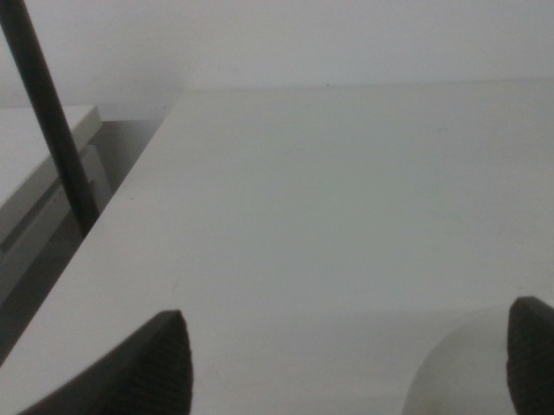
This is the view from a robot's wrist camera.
1. The dark upright pole at (x=47, y=115) stays put; if you carried the white bowl at (x=474, y=369) there, would you move it right or left across the image?
[a] left
[b] right
[a] left
2. With respect to the white bowl at (x=474, y=369), where is the dark upright pole at (x=47, y=115) in depth from the camera: closer or farther?
[a] farther
[b] closer
[a] farther
3. On the screen, to get to the white bowl at (x=474, y=369), which vertical direction does the dark upright pole at (x=47, y=115) need to take?
[a] down
[b] up
[a] down
